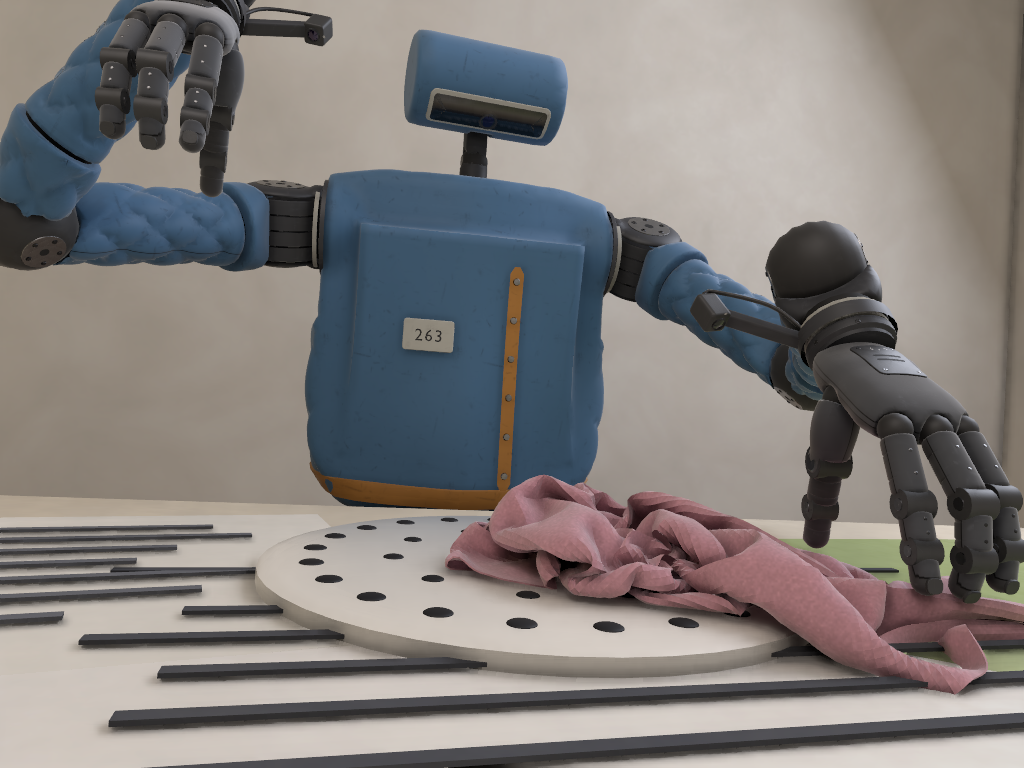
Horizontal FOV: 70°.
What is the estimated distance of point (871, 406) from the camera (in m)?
0.438

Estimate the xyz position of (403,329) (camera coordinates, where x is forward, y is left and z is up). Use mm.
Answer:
(932, 138, 69)

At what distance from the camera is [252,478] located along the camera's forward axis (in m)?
2.048

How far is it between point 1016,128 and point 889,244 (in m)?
0.647

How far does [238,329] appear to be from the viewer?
6.708ft

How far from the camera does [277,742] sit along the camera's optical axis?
0.805 ft

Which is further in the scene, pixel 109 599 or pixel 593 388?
pixel 593 388

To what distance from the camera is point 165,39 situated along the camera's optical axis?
470mm

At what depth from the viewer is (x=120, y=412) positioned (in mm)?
1986

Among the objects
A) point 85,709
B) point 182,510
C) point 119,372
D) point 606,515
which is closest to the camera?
point 85,709

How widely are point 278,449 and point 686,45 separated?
1.746 metres

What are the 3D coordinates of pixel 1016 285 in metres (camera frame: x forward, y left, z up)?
(2.490, -1.710, 0.334)

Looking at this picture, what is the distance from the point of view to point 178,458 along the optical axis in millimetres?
2013

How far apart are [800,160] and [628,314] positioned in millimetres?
774

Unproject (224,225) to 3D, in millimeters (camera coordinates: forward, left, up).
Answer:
(851, 333, 184)

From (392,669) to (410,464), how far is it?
0.630 meters

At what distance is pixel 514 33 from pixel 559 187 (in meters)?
0.475

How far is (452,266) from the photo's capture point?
93.5 cm

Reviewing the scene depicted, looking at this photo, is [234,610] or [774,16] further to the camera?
[774,16]

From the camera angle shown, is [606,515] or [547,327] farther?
[547,327]

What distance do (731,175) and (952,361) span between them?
99.0 cm

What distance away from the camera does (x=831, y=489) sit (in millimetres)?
497

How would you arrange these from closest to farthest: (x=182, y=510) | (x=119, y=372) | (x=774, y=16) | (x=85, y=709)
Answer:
(x=85, y=709) → (x=182, y=510) → (x=119, y=372) → (x=774, y=16)
